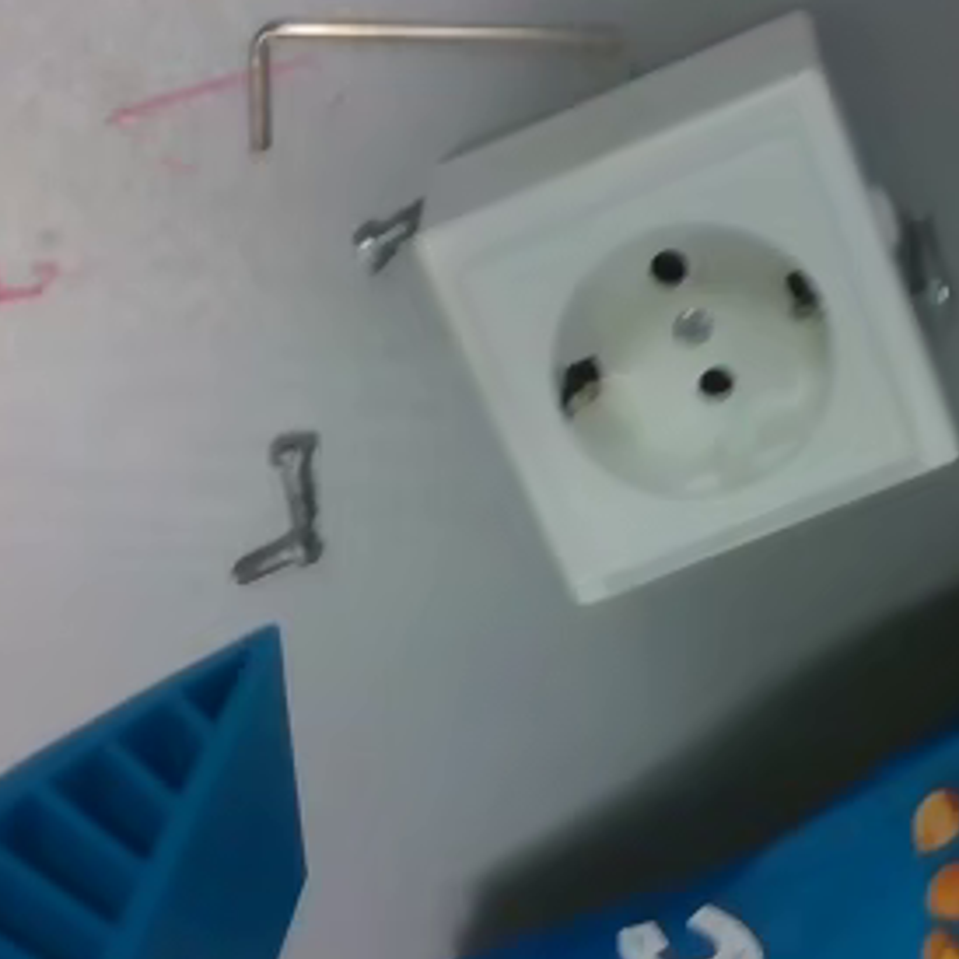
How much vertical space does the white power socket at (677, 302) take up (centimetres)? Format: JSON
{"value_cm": 5.2}
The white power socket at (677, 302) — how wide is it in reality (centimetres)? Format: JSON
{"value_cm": 6.3}
